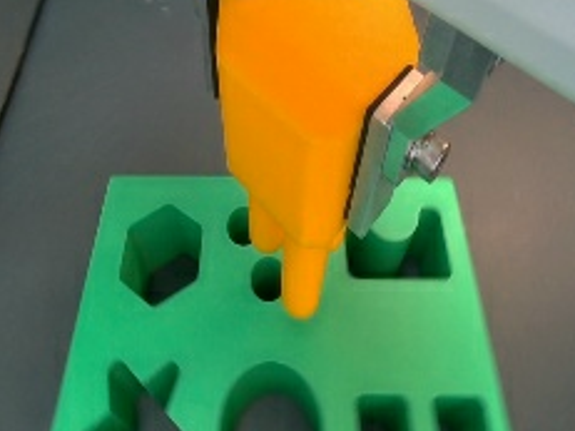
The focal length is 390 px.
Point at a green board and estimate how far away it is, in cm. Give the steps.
Pixel: (394, 377)
Opposite edges: (70, 353), (489, 353)
Size in the image = 489 − 70 = 419 px
True size ≈ 22.6 cm
Distance = focal length × true size ÷ size in the image = 390 × 22.6 ÷ 419 = 21.0 cm
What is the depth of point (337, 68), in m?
0.12
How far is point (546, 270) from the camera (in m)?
0.28
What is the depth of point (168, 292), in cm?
27.4
